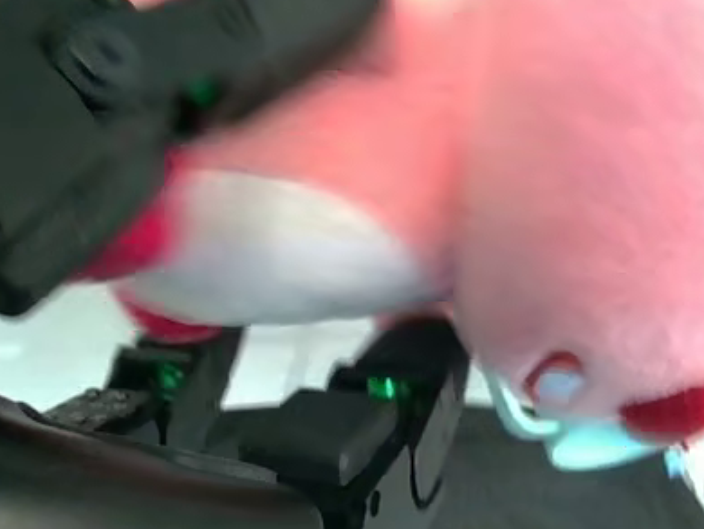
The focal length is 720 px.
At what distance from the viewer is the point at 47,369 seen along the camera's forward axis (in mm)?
391

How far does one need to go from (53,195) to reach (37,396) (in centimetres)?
38.0

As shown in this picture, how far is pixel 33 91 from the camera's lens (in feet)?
0.253

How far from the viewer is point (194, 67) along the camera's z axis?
88 millimetres

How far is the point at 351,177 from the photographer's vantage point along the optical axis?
10.6cm

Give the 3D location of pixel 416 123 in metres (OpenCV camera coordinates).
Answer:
(0.009, -0.021, 0.108)

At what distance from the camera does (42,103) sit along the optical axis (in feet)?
0.254

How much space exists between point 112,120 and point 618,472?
3.175 feet

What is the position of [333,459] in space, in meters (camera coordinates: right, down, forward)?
(-0.003, 0.028, 0.102)

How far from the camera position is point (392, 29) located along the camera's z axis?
110mm

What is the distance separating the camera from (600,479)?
2.982 ft

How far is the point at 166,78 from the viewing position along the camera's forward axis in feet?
0.281

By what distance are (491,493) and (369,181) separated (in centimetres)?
81.5

